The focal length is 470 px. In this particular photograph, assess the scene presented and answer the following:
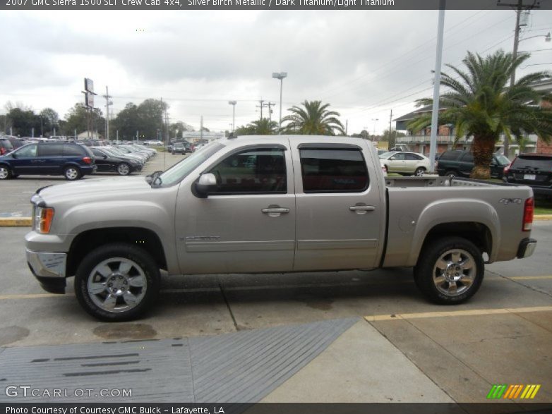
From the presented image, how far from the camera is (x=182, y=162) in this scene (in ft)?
17.7

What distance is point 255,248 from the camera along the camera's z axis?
4.75m

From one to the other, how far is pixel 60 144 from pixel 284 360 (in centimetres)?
1924

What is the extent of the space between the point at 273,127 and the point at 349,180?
4516 cm

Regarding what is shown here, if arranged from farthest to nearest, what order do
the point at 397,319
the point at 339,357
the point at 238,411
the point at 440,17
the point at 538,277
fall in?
the point at 440,17, the point at 538,277, the point at 397,319, the point at 339,357, the point at 238,411

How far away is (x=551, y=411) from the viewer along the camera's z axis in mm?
3212

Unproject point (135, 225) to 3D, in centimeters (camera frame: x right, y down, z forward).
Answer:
(-135, 18, 448)

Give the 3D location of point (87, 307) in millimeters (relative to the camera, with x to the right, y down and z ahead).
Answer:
(-1826, 970, 4512)

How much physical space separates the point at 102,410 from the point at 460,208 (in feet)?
13.1

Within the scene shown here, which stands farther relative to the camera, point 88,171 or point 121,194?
point 88,171

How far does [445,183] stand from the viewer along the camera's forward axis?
638 centimetres

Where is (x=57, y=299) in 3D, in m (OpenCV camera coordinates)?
(-2.46, 1.04, 5.25)

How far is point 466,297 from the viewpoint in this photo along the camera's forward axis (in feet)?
17.4

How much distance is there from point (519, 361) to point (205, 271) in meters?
2.97

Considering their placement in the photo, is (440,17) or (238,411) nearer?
(238,411)

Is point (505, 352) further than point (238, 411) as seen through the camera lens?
Yes

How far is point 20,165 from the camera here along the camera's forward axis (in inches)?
784

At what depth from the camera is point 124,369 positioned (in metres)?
3.63

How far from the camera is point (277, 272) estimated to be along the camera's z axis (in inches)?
195

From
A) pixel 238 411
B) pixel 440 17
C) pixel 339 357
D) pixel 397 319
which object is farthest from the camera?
pixel 440 17

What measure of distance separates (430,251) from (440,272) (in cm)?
28

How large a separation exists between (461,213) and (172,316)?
3.30 m

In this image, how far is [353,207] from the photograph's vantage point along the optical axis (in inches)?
192
